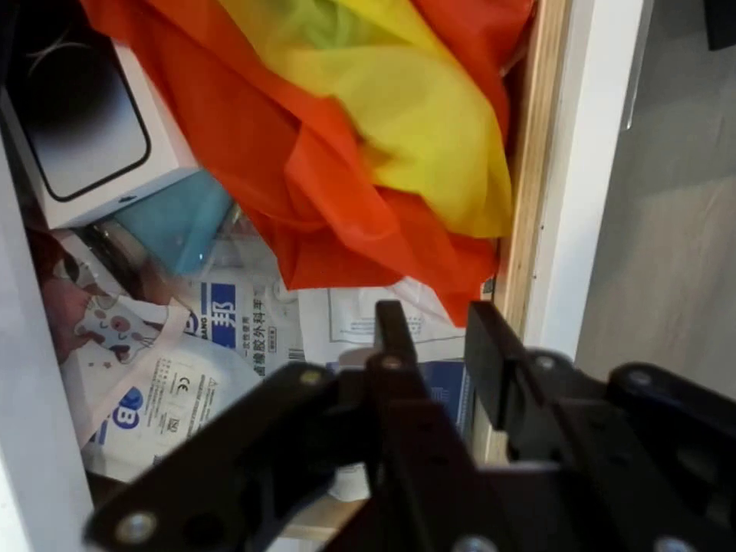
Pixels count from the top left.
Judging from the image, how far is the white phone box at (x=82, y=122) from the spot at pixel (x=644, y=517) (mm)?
around 322 mm
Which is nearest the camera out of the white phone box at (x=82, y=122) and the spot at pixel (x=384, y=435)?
the spot at pixel (x=384, y=435)
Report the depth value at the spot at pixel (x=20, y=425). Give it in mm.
around 269 mm
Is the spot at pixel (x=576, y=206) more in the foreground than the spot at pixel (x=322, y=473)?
no
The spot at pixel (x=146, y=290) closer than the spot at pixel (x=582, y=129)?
no
